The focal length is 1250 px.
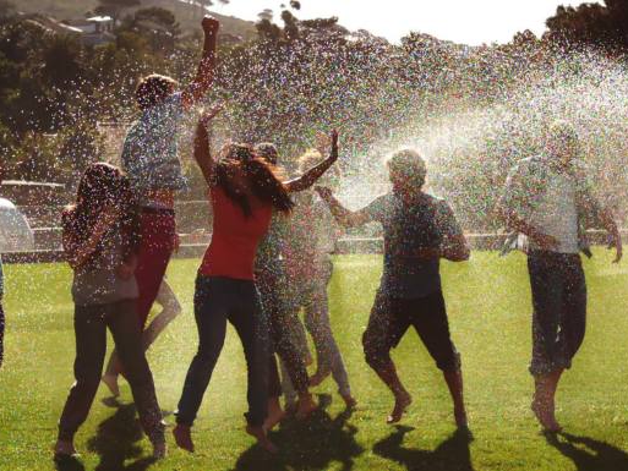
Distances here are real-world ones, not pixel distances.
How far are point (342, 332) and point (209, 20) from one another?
6776 millimetres

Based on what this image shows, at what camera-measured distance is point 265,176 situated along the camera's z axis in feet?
22.4

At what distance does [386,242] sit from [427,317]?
1.75ft

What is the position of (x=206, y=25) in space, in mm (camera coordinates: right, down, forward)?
(-636, -1244, 7396)

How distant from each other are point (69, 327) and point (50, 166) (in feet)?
217

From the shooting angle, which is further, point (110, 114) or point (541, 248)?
point (110, 114)

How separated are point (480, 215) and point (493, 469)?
113 feet

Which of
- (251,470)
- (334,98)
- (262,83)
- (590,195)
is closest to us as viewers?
(251,470)

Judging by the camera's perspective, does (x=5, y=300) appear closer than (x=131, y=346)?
No

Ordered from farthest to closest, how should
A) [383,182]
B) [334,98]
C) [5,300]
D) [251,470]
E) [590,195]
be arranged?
[334,98] → [383,182] → [5,300] → [590,195] → [251,470]

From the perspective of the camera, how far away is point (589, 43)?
2019 inches

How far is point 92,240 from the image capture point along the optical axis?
680 centimetres

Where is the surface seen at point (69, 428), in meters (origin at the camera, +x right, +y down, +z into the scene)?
(-1.37, 1.09, 7.05)

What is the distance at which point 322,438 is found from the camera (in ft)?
25.0

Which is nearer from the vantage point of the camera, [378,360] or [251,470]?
[251,470]

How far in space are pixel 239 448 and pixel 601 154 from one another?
120 ft

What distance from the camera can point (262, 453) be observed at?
282 inches

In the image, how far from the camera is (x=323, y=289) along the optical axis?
28.9 feet

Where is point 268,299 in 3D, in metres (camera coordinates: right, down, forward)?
(-0.28, 0.40, 7.86)

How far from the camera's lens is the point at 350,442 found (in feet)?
24.5

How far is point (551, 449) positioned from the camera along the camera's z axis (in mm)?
7104

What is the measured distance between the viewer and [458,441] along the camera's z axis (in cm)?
736

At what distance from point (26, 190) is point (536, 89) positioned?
26.4 m
